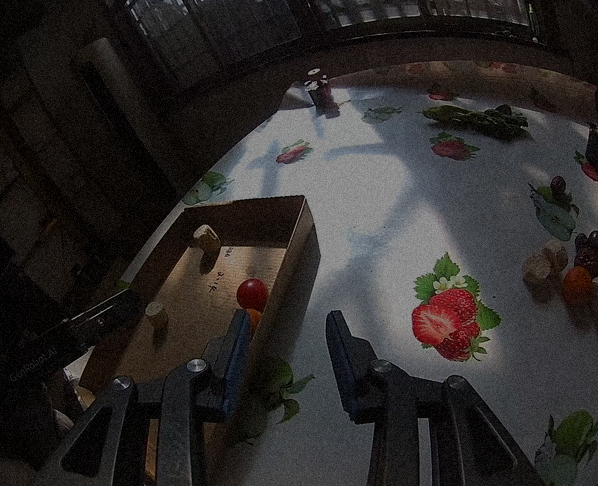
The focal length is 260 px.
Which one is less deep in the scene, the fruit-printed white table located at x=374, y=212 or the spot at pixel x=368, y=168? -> fruit-printed white table located at x=374, y=212
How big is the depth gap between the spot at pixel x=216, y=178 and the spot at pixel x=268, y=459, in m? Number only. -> 0.307
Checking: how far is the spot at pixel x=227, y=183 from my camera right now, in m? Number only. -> 0.438
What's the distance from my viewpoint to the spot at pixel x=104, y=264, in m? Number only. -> 1.344
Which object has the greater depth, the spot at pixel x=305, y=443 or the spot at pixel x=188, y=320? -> spot at pixel x=188, y=320
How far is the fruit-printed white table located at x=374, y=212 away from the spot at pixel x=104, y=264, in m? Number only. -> 1.748
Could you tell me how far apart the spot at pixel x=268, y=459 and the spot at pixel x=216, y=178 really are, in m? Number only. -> 0.430
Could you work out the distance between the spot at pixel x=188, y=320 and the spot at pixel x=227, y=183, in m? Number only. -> 0.268
